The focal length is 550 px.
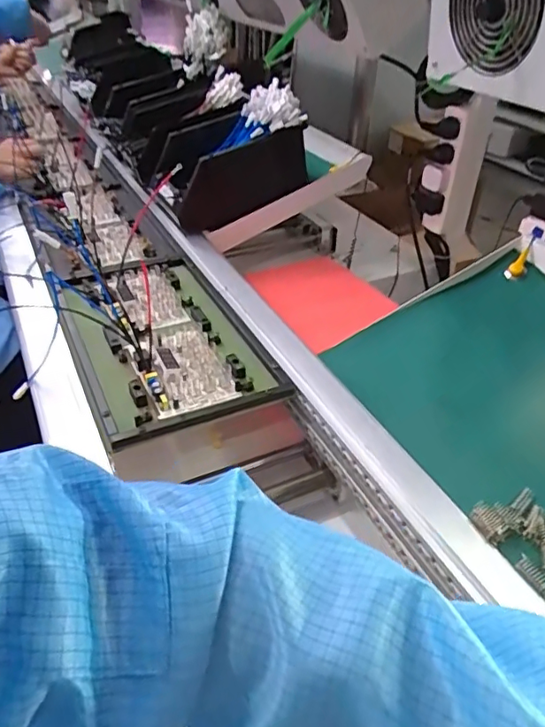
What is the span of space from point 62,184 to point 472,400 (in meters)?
0.822

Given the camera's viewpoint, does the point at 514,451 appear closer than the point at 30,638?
No

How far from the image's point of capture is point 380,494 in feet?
1.614

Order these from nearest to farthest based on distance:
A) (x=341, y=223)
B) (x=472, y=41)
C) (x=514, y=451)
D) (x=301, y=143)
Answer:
(x=472, y=41) < (x=514, y=451) < (x=301, y=143) < (x=341, y=223)

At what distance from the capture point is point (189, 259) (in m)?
0.806

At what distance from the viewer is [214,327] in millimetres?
671

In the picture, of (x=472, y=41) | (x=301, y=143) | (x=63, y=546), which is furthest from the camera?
(x=301, y=143)

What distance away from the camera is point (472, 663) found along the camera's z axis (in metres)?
0.185

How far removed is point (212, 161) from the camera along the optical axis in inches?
33.55

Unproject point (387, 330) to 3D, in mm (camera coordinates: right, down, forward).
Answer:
(136, -40, 658)

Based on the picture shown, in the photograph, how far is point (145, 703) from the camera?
0.208 metres

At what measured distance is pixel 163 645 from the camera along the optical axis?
8.36 inches

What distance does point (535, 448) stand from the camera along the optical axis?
59.2cm

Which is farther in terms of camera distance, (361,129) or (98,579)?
(361,129)

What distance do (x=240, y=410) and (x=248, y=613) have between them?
0.359 m

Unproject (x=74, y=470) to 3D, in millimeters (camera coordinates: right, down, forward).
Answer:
(-85, 46, 238)

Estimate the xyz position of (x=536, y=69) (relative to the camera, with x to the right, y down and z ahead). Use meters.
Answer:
(0.248, -0.276, 0.518)

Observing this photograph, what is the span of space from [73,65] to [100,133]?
315 millimetres

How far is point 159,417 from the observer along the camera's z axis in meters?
0.564

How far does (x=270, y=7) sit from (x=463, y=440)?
2.733 feet

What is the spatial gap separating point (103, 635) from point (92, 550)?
32 mm

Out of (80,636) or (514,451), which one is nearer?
(80,636)

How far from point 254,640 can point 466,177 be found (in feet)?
3.111
